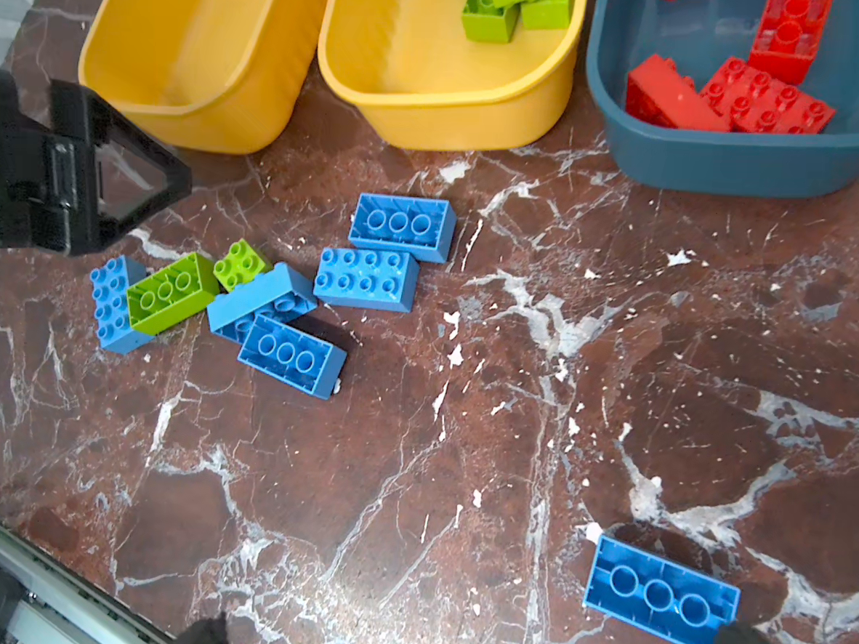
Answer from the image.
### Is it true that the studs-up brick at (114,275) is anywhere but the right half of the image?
Yes

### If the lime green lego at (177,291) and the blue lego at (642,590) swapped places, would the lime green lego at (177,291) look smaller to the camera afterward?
No

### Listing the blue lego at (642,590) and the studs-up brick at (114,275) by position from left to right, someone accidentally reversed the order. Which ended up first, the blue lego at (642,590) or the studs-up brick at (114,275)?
The blue lego

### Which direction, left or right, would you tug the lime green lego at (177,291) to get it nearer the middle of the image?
Right

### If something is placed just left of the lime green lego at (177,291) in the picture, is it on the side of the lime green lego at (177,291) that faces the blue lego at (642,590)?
No

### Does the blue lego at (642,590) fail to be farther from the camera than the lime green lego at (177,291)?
Yes

